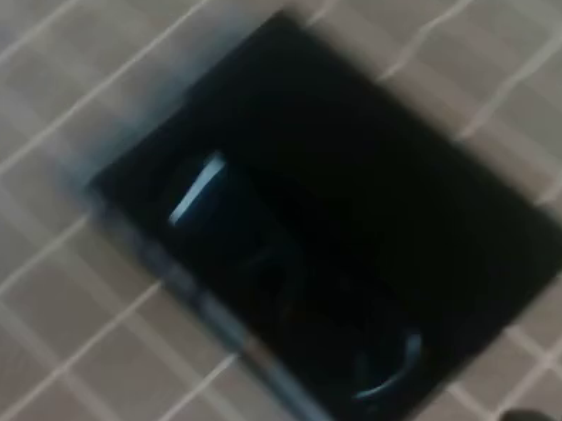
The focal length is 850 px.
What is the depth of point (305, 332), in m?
0.345
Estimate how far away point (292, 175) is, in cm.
36.8
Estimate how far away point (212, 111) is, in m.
0.379
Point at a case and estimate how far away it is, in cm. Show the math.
Pixel: (337, 231)
Endpoints: (210, 329), (421, 114)
Size in pixels = sqrt((421 - 210)**2 + (329 - 114)**2) = 301 px
True size ~ 13.1 cm
Depth = focal length * true size / size in pixels = 850 * 13.1 / 301 = 37.0 cm
